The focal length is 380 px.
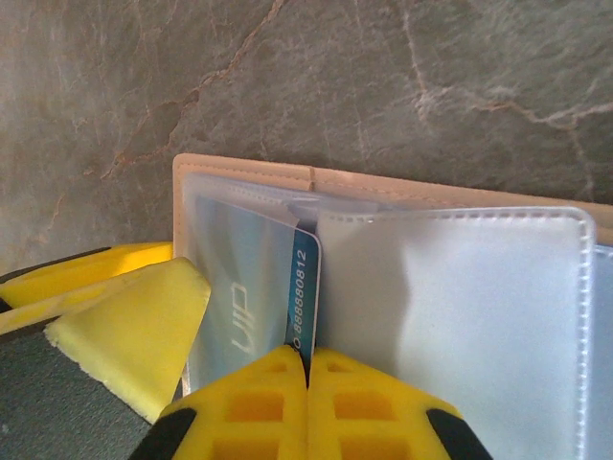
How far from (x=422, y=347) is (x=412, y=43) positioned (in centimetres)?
6.3

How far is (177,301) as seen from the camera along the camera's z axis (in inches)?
4.15

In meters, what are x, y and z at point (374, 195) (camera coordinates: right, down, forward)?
(0.015, -0.007, 0.088)

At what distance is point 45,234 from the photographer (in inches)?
10.73

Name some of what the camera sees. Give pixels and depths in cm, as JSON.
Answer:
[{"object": "tan card holder", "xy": [383, 182], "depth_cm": 8.6}, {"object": "blue credit card", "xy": [308, 278], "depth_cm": 8.6}]

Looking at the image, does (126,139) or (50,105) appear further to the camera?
(50,105)

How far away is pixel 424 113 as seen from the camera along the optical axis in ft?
0.26

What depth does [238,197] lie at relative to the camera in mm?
109

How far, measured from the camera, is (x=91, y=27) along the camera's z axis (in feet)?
0.59

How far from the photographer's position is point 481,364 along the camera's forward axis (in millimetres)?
68

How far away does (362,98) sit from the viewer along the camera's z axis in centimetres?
8.8

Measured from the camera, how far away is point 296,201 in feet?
0.31

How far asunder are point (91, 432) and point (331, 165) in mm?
85

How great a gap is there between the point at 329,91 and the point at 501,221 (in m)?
0.05

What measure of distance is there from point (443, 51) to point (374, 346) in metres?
0.06

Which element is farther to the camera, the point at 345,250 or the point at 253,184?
the point at 253,184

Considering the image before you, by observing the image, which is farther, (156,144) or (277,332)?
(156,144)

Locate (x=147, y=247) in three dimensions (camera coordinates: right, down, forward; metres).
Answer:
(-0.060, 0.008, 0.137)
